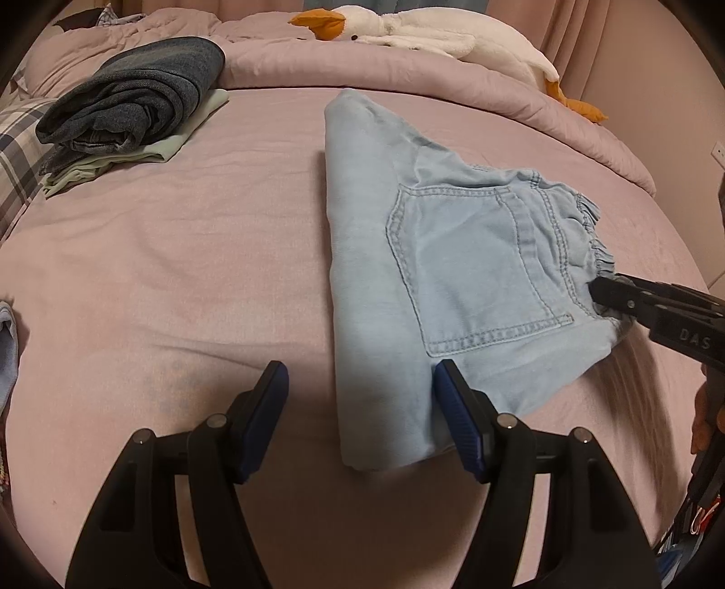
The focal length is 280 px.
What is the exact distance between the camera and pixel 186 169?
0.181 m

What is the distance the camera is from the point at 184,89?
16.4cm

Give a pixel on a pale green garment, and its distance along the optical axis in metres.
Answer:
(172,147), 0.189 metres

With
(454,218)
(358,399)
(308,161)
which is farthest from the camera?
(308,161)

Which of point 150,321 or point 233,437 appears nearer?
point 233,437

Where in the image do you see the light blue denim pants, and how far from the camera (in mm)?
(434, 263), 145 mm

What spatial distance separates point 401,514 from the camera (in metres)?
0.080

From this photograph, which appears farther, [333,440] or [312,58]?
[312,58]

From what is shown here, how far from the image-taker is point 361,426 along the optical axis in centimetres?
9.0

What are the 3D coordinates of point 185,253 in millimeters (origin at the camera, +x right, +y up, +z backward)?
(-100, 22, -135)

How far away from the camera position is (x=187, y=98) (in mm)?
172

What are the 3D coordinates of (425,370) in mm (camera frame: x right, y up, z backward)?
(25, -30, -104)

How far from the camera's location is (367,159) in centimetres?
14.9

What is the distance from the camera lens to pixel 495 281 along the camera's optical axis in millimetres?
143

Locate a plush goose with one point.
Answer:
[408,32]

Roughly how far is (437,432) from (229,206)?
171 mm

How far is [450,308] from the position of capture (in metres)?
0.132

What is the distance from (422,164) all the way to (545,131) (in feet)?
1.480

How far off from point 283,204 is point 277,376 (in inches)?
4.47

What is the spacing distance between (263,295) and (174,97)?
0.720 feet
